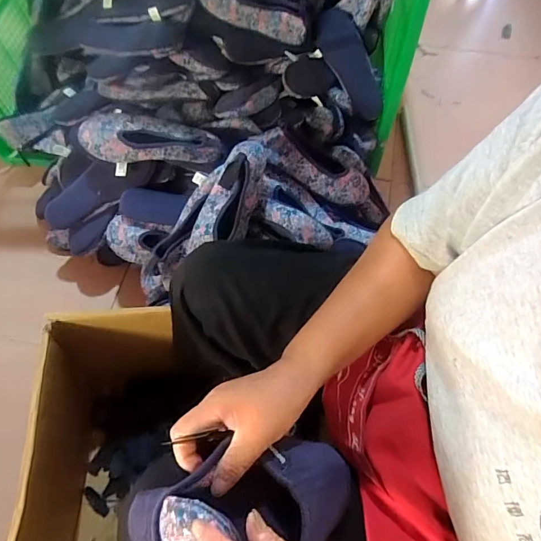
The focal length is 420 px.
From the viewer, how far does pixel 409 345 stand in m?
0.430

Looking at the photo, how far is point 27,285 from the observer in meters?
1.050

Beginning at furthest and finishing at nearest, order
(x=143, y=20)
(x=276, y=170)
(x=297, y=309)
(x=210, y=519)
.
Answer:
(x=143, y=20), (x=276, y=170), (x=297, y=309), (x=210, y=519)

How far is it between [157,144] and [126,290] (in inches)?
14.72

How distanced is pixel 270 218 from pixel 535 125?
1.858ft

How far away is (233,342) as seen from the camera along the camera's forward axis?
50.5 centimetres

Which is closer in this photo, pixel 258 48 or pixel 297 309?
pixel 297 309

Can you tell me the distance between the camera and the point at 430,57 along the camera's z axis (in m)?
1.360

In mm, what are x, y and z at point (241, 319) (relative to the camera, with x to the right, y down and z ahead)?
(-34, 57, 497)

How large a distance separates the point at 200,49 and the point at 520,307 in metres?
0.904

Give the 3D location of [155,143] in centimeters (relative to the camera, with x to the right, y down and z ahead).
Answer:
(-22.1, -24.4, 81.5)

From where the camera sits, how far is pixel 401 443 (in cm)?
38.9

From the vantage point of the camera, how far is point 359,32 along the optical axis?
959mm

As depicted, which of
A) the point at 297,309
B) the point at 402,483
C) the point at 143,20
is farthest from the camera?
the point at 143,20

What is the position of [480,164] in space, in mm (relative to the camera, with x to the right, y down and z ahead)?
(168, -85, 329)

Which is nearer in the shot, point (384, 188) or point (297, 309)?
point (297, 309)

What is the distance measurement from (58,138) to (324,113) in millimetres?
684

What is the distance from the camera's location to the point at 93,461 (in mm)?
821

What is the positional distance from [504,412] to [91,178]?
836 mm

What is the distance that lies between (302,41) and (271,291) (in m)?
0.724

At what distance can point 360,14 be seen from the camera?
935mm

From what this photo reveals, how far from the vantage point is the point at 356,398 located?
44.0cm

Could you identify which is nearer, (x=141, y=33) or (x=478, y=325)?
(x=478, y=325)
